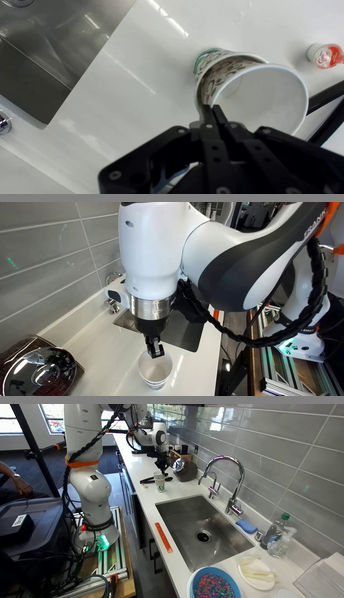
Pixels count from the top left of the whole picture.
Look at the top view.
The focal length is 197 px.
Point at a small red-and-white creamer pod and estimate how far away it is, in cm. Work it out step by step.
Location: (325, 55)
Edge pixels: (325, 44), (325, 68)
Span in the image = 68 − 44 = 24 px
Real span ≈ 3.4 cm
Distance = focal length × real span ÷ span in the image = 197 × 3.4 ÷ 24 = 27.9 cm
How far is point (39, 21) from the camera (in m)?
0.479
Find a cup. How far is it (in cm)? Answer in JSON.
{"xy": [263, 97], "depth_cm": 22.4}
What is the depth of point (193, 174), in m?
0.088
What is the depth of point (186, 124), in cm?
35.4
